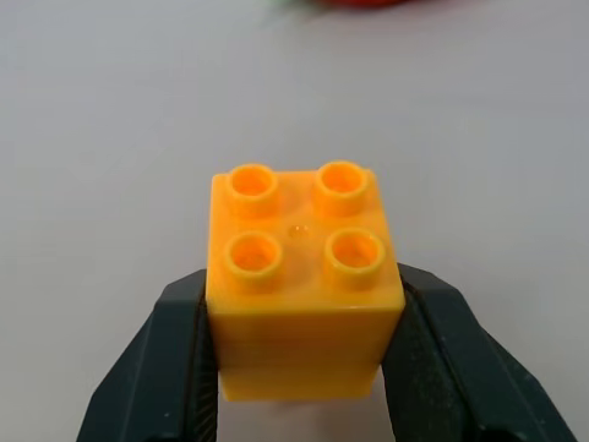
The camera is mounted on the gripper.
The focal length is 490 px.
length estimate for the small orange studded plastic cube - 0.044m
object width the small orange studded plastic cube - 0.031m
